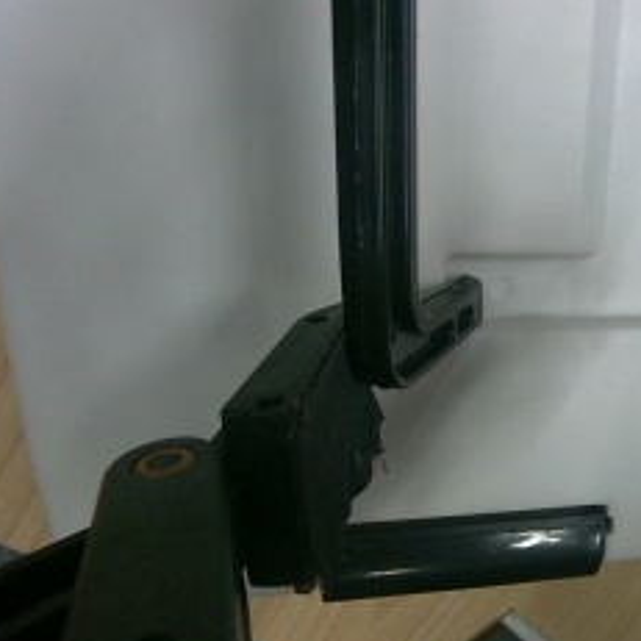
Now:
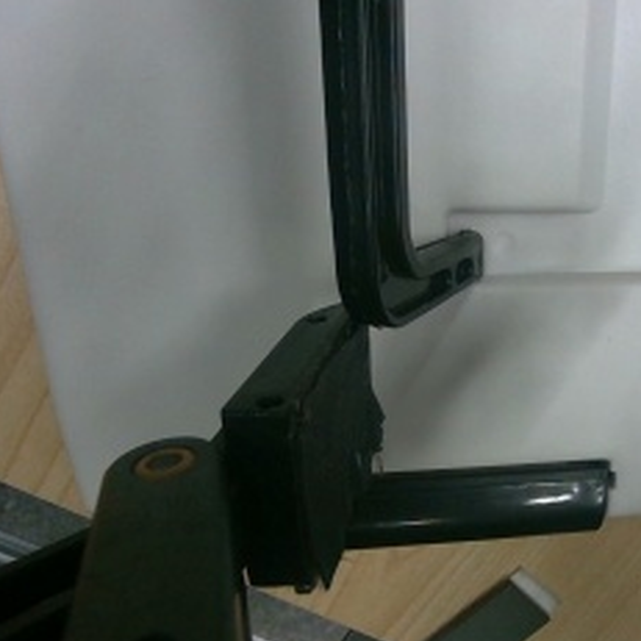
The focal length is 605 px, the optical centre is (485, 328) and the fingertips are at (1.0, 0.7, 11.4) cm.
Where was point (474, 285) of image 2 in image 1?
[474, 332]
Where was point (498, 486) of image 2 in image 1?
[494, 532]
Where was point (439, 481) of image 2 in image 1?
[434, 528]
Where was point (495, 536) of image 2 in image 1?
[487, 583]
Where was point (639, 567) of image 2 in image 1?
[632, 607]
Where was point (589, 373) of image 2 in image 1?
[589, 418]
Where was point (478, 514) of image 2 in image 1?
[473, 559]
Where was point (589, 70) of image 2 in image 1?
[591, 118]
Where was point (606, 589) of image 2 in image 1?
[598, 629]
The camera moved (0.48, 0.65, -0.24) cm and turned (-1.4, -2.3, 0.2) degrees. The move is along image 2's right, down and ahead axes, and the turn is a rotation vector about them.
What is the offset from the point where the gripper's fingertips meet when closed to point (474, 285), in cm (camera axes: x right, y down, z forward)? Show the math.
Same point in image 1: (474, 332)
Lens distortion: small
With the camera's turn undone = (474, 332) rotated by (1.4, 2.3, -0.2) degrees = (498, 317)
Disparity in y = 317 - 285 = 32 px
Pixels from centre = 317 - 328 = -11 px
Depth = (focal length * move down - pixels from centre * move ahead) / disparity = (605 * 0.65 - (-11) * (-0.24)) / 32 = (393.25 - 2.64) / 32 = 390.61 / 32 = 12.2 cm
Right of the camera = (x - centre x) * depth / focal length = (474 - 485) * 12.2 / 605 = -0.2 cm
Down from the camera = (y - centre y) * depth / focal length = (285 - 328) * 12.2 / 605 = -0.9 cm
Offset = (right, down, depth) - fingertips = (-0.2, -0.9, 12.2) - (1.0, 0.7, 11.4) = (-1.2, -1.6, 0.8) cm
Between the fingers? maybe
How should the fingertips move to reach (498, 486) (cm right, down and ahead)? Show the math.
Same point in image 1: (494, 532)
Lens distortion: small
With the camera's turn undone = (494, 532) rotated by (1.4, 2.3, -0.2) degrees = (519, 516)
Disparity in y = 516 - 486 = 30 px
Pixels from centre = 516 - 328 = 188 px
Depth = (focal length * move down - pixels from centre * move ahead) / disparity = (605 * 0.65 - 188 * (-0.24)) / 30 = (393.25 - (-45.12)) / 30 = 438.37 / 30 = 14.6 cm
Right of the camera = (x - centre x) * depth / focal length = (498 - 485) * 14.6 / 605 = 0.3 cm
Down from the camera = (y - centre y) * depth / focal length = (486 - 328) * 14.6 / 605 = 3.8 cm
Offset = (right, down, depth) - fingertips = (0.3, 3.8, 14.6) - (1.0, 0.7, 11.4) = (-0.7, 3.1, 3.2) cm
Between the fingers? no
